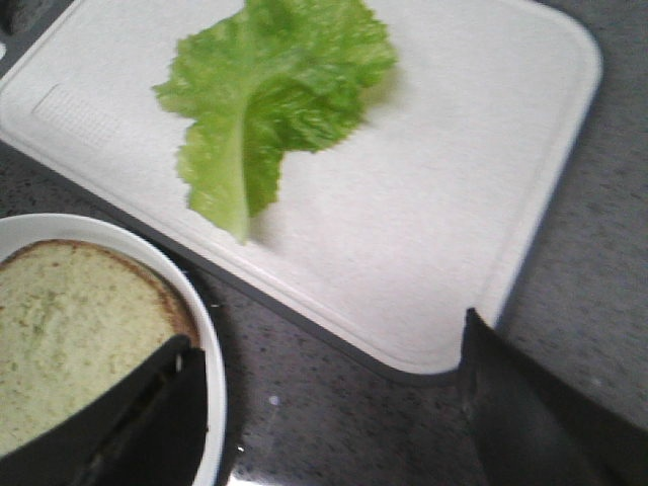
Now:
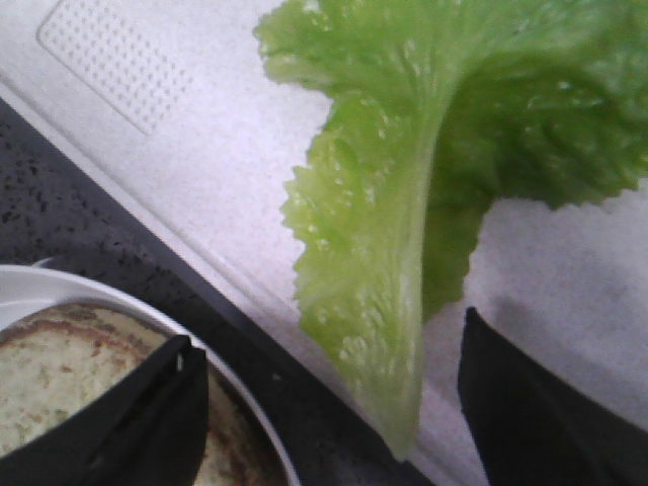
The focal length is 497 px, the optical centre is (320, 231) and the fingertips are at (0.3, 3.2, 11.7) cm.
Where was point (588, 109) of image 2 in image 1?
[313, 103]
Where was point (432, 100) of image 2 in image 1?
[239, 106]
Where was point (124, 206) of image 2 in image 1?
[85, 188]
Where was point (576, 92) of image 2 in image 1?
[306, 95]
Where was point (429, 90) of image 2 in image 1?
[237, 102]
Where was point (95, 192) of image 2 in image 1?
[67, 185]
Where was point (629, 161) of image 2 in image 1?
[339, 125]
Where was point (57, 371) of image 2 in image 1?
[49, 266]
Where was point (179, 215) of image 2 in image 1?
[118, 187]
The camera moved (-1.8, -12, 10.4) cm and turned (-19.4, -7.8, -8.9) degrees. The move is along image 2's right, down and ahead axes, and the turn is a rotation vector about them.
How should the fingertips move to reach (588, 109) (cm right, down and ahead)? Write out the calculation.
Match in image 1: (313, 103)
Lens distortion: small
Corrected for the turn = (313, 103) rotated by (19.4, 7.8, 8.9) degrees = (424, -98)
Shift in y = -98 - 109 = -207 px
Pixels from centre = -98 - 231 = -329 px
Depth = (focal length × move down - pixels from centre × move ahead) / shift = (497 × (-12) - (-329) × 10.4) / (-207) = (-5964 - (-3421.6)) / (-207) = -2542.4 / (-207) = 12.3 cm
Right of the camera = (x - centre x) × depth / focal length = (588 - 320) × 12.3 / 497 = 6.6 cm
Down from the camera = (y - centre y) × depth / focal length = (109 - 231) × 12.3 / 497 = -3.0 cm
From the fingertips = (right, down, depth) - fingertips = (6.6, -3.0, 12.3) - (0.3, 3.2, 11.7) = (6.3, -6.2, 0.6) cm
Between the fingers? no
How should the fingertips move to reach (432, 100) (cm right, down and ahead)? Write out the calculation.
Match in image 1: (239, 106)
Lens distortion: small
Corrected for the turn = (239, 106) rotated by (19.4, 7.8, 8.9) degrees = (338, -103)
Shift in y = -103 - 100 = -203 px
Pixels from centre = -103 - 231 = -334 px
Depth = (focal length × move down - pixels from centre × move ahead) / shift = (497 × (-12) - (-334) × 10.4) / (-203) = (-5964 - (-3473.6)) / (-203) = -2490.4 / (-203) = 12.3 cm
Right of the camera = (x - centre x) × depth / focal length = (432 - 320) × 12.3 / 497 = 2.8 cm
Down from the camera = (y - centre y) × depth / focal length = (100 - 231) × 12.3 / 497 = -3.2 cm
From the fingertips = (right, down, depth) - fingertips = (2.8, -3.2, 12.3) - (0.3, 3.2, 11.7) = (2.5, -6.4, 0.6) cm
Between the fingers? no
